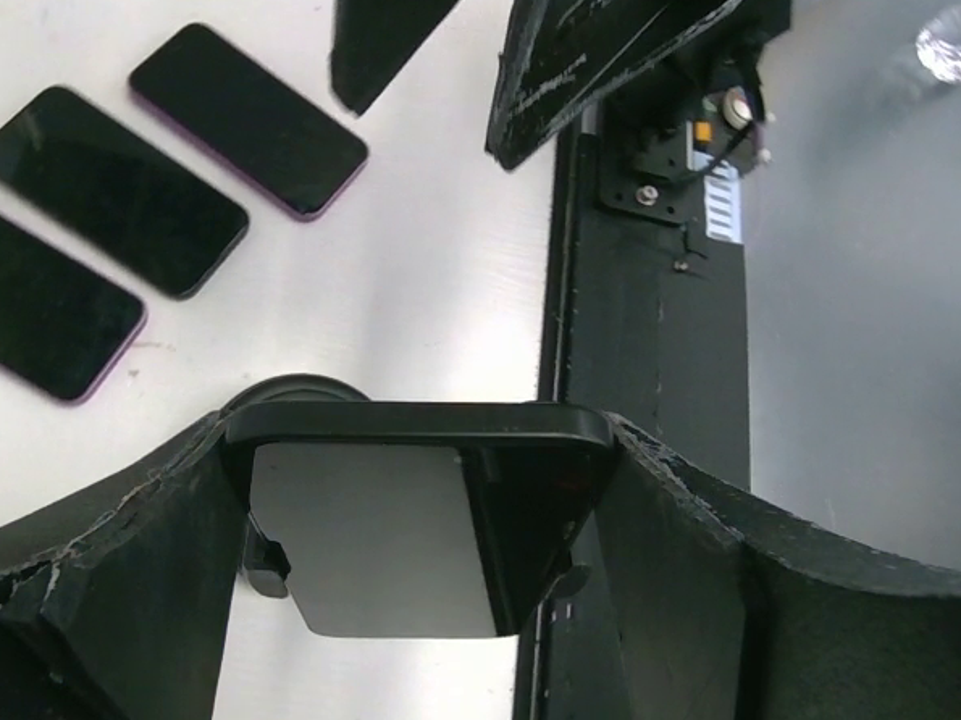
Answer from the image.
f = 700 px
will need to grip the black phone located at [71, 160], how wide is it
6.8 centimeters
How far away from the viewer does the black phone located at [71, 160] sit?
40.6 centimeters
How big is the black phone located at [71, 160] along its longest side?
14.8 centimeters
